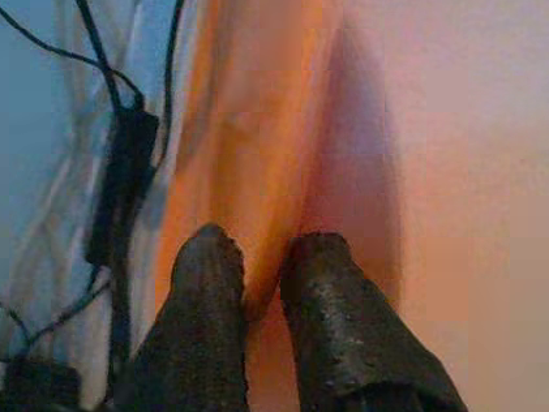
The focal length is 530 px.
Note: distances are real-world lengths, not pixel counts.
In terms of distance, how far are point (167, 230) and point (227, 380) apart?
7.28 inches

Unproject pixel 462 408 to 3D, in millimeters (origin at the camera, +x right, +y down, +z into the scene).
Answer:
(22, 24, 65)

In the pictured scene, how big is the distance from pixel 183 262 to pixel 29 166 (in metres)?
0.42

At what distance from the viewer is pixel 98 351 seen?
453 mm

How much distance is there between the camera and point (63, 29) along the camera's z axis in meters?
0.41

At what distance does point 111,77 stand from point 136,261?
144 millimetres

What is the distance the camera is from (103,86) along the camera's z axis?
435mm

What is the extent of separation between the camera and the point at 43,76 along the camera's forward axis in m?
0.42

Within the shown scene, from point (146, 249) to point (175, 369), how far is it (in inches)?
12.53

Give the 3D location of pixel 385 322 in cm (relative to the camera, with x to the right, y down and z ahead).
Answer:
(1.4, 1.6, 7.1)

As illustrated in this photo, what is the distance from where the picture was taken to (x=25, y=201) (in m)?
0.46

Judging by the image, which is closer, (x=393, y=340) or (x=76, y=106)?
(x=393, y=340)

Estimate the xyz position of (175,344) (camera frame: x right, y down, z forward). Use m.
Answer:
(-0.013, 0.018, 0.066)

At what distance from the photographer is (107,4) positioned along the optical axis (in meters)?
0.42

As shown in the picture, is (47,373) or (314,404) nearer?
(314,404)

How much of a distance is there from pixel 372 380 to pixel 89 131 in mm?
432

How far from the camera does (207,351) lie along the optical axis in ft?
0.21

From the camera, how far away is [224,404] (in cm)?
5.9

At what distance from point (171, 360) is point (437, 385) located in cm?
3.2

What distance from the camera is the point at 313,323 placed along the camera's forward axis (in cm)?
7.3
